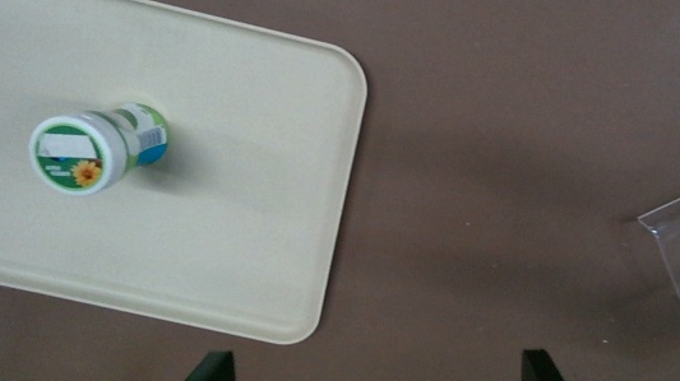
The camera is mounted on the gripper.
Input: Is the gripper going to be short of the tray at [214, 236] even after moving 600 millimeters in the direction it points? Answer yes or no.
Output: no
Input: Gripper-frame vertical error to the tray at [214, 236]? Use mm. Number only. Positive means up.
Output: -26
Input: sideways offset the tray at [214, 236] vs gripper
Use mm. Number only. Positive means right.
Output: -162
